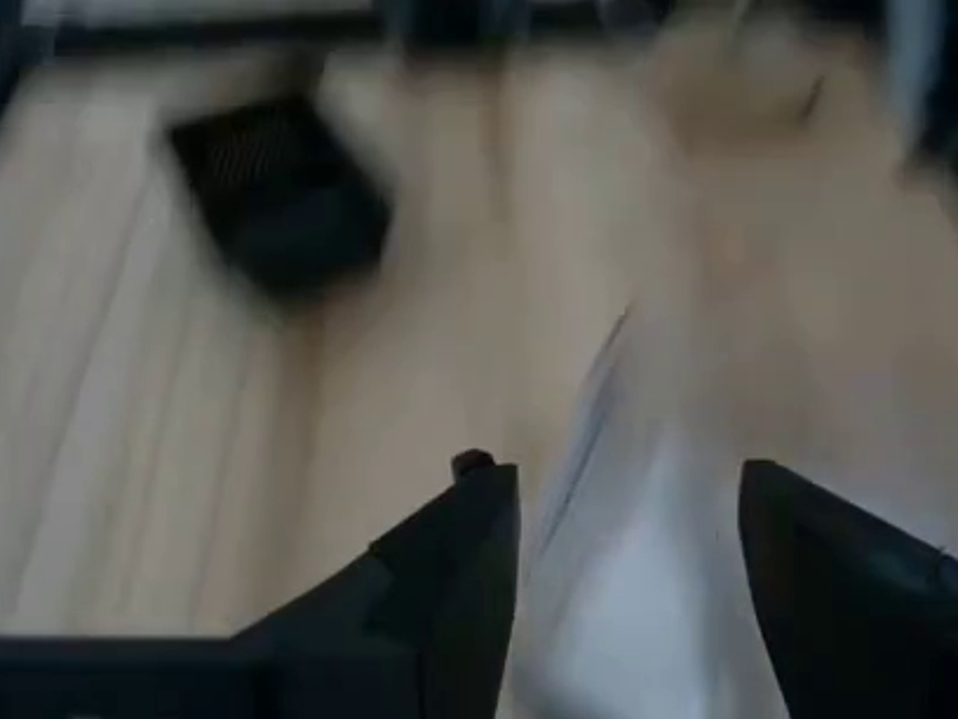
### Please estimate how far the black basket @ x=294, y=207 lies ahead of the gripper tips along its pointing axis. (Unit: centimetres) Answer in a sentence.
Counting only the direction the gripper points, the black basket @ x=294, y=207 is ahead of the jaw tips by 34.4 centimetres.

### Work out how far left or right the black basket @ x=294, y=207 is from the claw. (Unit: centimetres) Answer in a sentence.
To line the gripper up with the black basket @ x=294, y=207, it needs to move 17.2 centimetres left.

